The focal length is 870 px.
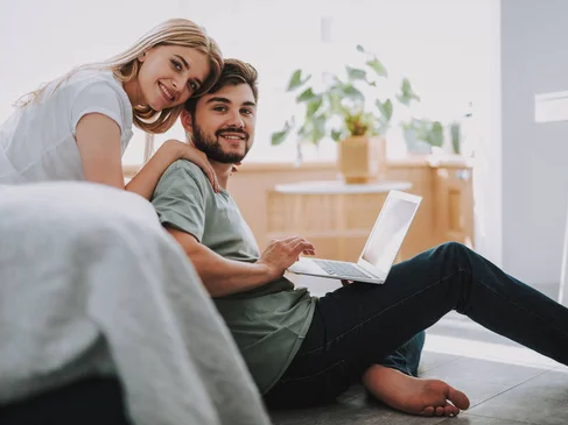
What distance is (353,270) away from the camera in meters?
2.01

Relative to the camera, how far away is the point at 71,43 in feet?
13.1

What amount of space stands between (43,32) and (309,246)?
250 cm

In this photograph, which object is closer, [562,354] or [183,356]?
[183,356]

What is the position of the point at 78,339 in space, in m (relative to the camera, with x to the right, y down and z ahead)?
(-0.24, 0.15, 1.02)

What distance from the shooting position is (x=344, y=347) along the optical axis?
1.84m

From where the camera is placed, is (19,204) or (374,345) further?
(374,345)

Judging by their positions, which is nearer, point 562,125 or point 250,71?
point 250,71

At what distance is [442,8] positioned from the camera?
4.32 m

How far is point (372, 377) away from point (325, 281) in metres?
1.64

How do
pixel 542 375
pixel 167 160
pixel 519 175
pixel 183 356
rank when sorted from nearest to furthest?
pixel 183 356 < pixel 167 160 < pixel 542 375 < pixel 519 175

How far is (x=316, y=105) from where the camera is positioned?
4099 millimetres

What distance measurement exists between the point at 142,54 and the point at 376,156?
2130 millimetres

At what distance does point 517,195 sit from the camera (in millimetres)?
3768

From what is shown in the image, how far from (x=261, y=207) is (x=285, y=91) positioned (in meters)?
0.59

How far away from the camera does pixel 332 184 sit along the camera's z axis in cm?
392

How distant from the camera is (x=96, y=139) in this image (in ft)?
5.80

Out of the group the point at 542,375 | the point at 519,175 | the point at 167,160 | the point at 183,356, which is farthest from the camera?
the point at 519,175

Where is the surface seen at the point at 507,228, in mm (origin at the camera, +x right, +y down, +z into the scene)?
(977, 71, 3769)

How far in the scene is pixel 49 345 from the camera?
102 centimetres

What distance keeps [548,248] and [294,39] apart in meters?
1.59

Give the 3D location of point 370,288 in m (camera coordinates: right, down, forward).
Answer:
(0.19, 0.17, 1.90)

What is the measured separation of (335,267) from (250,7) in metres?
2.51
